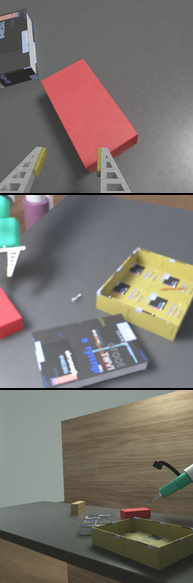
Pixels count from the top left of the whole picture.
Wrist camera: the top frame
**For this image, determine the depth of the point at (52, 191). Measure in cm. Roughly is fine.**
18 cm

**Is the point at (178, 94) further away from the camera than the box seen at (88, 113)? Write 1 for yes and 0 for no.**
1

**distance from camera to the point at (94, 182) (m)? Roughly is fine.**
0.18 m

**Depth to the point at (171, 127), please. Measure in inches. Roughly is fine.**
7 in

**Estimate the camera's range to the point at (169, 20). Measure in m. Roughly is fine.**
0.27 m

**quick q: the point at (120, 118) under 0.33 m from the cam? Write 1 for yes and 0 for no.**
1

